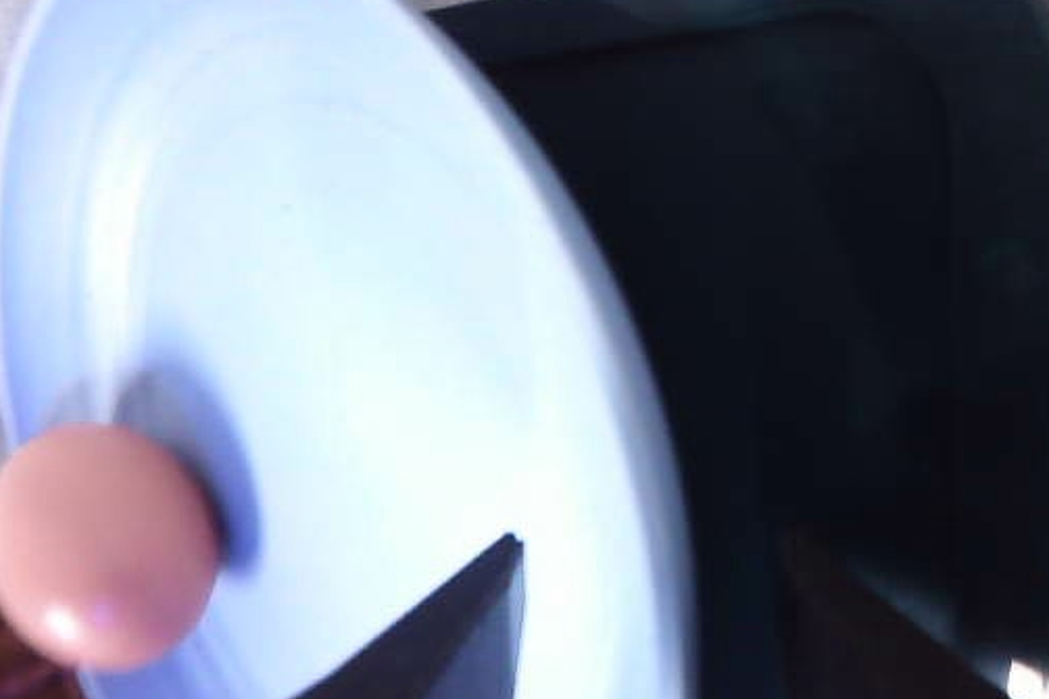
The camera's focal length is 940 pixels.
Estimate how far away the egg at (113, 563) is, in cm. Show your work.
Physical size ~ 5.5 cm
Endpoints: (9, 459), (185, 635)
Apparent size = sqrt((185 - 9)**2 + (635 - 459)**2) = 249 px
Distance = focal length * physical size / apparent size = 940 * 5.5 / 249 = 20.8 cm
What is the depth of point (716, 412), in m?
0.13
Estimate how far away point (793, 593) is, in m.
0.11
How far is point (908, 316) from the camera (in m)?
0.11
